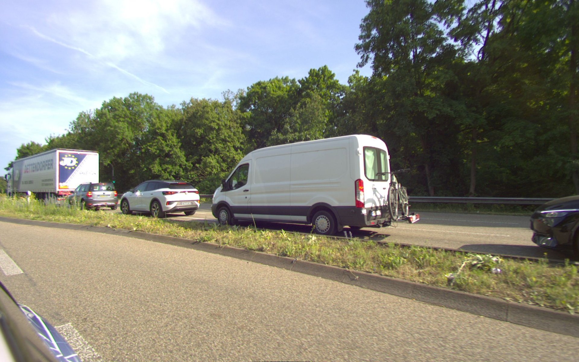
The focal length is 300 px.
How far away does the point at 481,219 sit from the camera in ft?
38.4

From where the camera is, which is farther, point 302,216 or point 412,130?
point 412,130

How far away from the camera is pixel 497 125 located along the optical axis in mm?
17706

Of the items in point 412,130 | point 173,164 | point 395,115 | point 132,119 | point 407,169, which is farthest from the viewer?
point 132,119

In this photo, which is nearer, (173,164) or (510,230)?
(510,230)

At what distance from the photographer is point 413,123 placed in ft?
62.0

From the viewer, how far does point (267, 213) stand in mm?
8351

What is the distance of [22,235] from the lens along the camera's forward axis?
375 inches

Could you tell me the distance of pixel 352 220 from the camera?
677 centimetres

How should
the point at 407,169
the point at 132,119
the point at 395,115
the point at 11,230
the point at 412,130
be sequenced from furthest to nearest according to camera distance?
the point at 132,119 → the point at 395,115 → the point at 412,130 → the point at 11,230 → the point at 407,169

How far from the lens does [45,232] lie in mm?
10200

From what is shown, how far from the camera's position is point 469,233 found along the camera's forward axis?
7.63 m

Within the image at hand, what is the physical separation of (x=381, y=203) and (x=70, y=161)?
73.1 ft

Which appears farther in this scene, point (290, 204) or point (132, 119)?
point (132, 119)

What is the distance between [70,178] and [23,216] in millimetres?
7738

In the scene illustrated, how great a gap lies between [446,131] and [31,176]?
104ft

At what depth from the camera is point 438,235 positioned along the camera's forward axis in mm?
7331

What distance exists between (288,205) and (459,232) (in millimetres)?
4742

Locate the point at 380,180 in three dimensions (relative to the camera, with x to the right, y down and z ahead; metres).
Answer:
(2.33, 0.01, 7.34)

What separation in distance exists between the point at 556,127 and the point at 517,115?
1903mm

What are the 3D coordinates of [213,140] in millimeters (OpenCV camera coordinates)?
(-9566, -5131, 40376)

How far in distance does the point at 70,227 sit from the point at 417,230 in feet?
37.6

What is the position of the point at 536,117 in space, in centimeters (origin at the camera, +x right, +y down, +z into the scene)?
(1404, -340, 1680)
